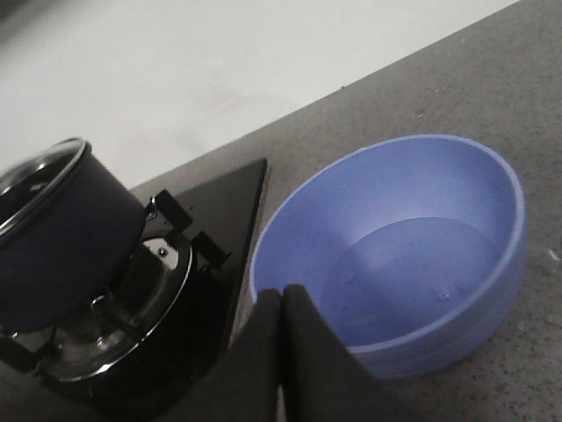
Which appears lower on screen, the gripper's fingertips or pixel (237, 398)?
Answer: pixel (237, 398)
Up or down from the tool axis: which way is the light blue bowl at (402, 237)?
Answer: down
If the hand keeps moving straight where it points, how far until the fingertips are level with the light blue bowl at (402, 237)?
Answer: 0.158m
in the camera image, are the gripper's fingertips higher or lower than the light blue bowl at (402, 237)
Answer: lower
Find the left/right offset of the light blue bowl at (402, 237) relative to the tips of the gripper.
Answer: right 0.080m
